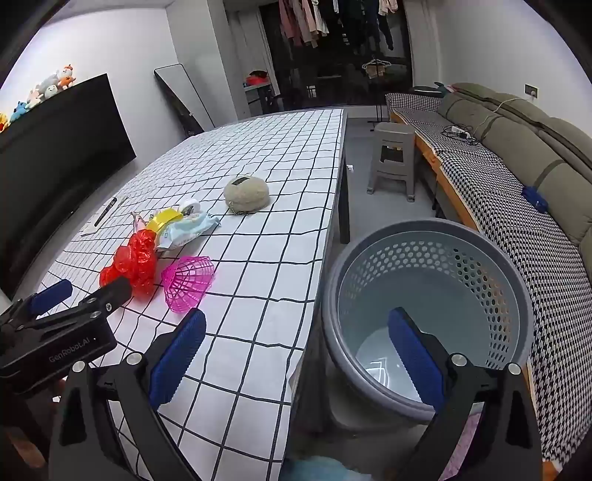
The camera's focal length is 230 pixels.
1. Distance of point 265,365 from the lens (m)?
Roughly 0.163 m.
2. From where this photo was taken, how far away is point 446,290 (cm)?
Roughly 32.6 cm.
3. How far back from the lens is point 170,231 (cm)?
Roughly 25.0 cm.
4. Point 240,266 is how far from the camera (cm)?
Roughly 25.4 cm.
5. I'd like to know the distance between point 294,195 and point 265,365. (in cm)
Roughly 25.1 cm.
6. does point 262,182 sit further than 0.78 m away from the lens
No.
